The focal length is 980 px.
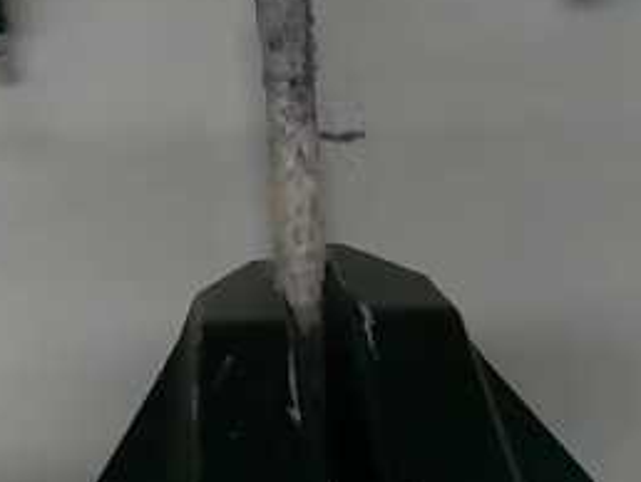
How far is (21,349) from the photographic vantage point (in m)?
0.097

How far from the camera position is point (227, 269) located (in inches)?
3.97

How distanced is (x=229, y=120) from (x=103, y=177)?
0.015m

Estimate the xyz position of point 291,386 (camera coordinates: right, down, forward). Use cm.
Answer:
(-0.2, 1.0, 7.1)

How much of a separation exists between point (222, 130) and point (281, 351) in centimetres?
3.8

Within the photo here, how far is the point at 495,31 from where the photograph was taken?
114mm

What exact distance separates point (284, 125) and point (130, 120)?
0.058 feet

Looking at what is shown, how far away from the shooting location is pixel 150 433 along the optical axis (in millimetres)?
70

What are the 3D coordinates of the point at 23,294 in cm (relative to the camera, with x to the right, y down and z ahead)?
(-3.1, 0.6, 9.8)

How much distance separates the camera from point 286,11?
0.337 ft

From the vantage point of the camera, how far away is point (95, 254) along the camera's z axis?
0.100m

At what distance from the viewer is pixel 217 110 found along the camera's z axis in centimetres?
10.6

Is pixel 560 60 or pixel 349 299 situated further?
pixel 560 60

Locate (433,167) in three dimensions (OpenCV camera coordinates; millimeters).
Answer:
(12, -8, 108)

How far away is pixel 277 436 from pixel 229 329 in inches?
0.44

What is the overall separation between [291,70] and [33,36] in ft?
0.099

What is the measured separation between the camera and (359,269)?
92 mm

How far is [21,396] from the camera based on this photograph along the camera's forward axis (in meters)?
0.095
